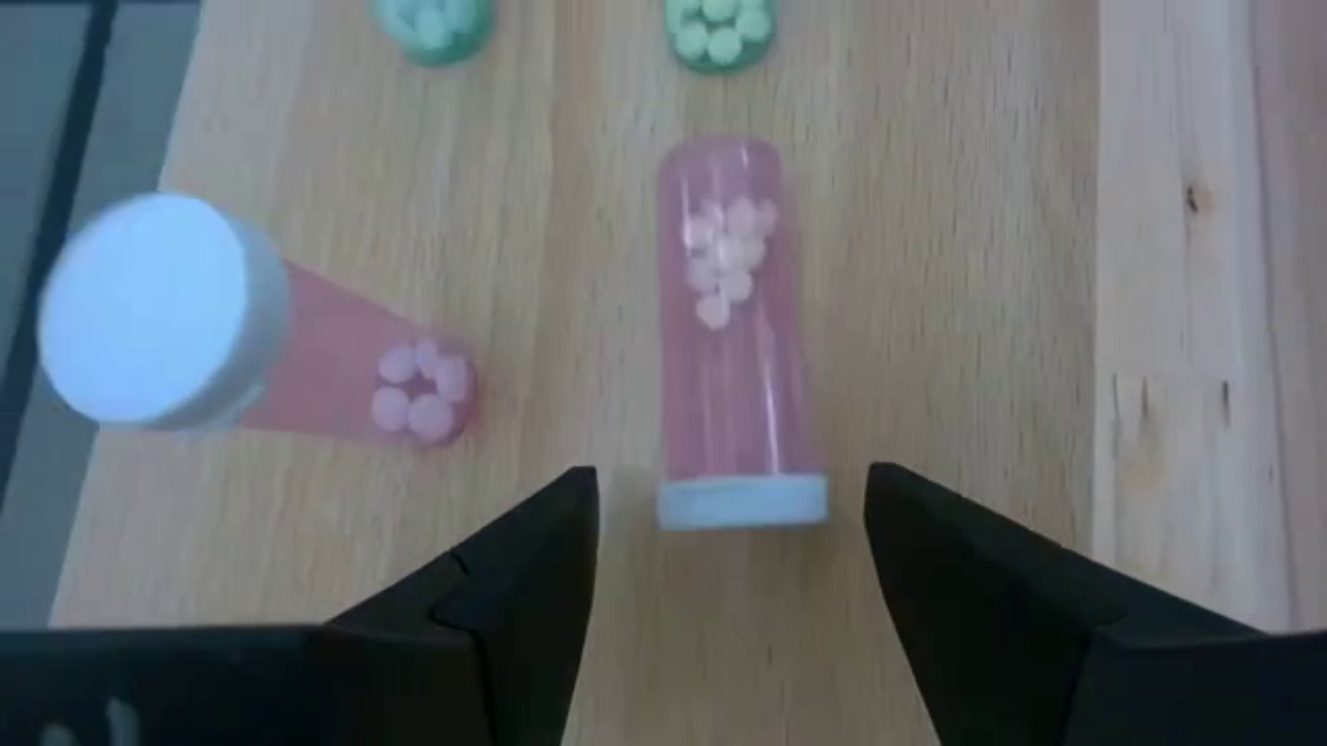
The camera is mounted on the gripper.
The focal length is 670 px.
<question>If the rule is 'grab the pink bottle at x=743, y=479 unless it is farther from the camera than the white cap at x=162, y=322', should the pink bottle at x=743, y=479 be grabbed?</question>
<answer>No.</answer>
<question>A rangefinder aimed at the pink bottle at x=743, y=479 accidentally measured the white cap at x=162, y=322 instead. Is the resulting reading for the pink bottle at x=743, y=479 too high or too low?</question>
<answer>Too low.</answer>
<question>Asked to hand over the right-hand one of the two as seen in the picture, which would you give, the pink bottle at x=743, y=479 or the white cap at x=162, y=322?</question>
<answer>The pink bottle.</answer>
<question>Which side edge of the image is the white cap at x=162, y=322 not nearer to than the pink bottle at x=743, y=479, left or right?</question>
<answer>Right.</answer>
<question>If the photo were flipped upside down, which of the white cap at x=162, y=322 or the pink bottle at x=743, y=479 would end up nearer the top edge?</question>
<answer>The pink bottle.</answer>
